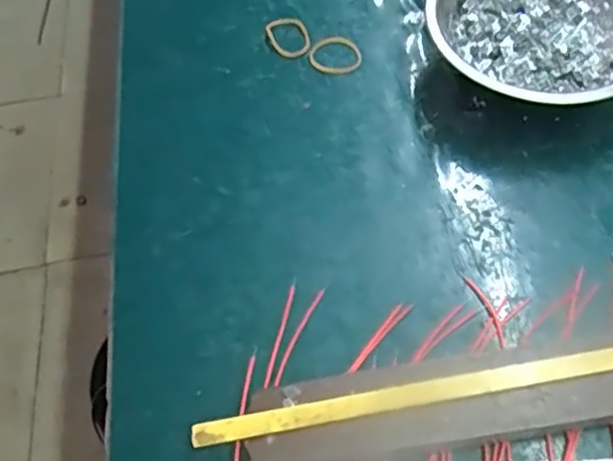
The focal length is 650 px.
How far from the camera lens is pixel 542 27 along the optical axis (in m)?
0.383

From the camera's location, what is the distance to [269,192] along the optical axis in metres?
0.352

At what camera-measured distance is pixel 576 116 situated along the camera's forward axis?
1.179 feet

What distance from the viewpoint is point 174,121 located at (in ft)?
1.234

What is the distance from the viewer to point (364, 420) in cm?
27.6

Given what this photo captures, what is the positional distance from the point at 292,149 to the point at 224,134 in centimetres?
4.1

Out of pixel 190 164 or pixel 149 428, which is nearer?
pixel 149 428

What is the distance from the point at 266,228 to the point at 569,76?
19.1 centimetres

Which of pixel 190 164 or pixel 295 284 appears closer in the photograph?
pixel 295 284

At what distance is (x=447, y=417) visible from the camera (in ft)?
0.896

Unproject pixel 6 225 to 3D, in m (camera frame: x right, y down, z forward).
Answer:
(-0.590, -0.011, 1.298)

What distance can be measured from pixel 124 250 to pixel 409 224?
148mm

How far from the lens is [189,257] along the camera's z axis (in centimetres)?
33.6

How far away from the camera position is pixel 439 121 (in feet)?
1.200

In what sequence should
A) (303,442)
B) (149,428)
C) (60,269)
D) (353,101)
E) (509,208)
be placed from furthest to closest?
(60,269)
(353,101)
(509,208)
(149,428)
(303,442)

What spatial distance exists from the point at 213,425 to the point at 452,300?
0.404ft

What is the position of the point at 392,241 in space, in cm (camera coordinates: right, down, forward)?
(4.3, 0.5, 32.8)

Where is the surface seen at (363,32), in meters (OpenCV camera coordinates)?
(0.036, -0.124, 0.401)

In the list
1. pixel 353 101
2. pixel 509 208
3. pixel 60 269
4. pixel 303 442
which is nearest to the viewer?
pixel 303 442

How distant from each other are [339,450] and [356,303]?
0.231ft

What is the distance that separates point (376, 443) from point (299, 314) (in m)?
0.071

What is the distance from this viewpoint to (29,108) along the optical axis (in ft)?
4.533

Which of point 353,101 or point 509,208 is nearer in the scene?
point 509,208
